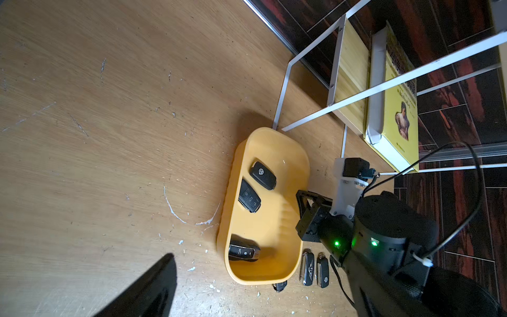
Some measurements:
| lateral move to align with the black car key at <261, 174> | right by 0.4 centimeters |
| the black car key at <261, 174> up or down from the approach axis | down |
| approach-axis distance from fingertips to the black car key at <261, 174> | 26.1 centimeters |
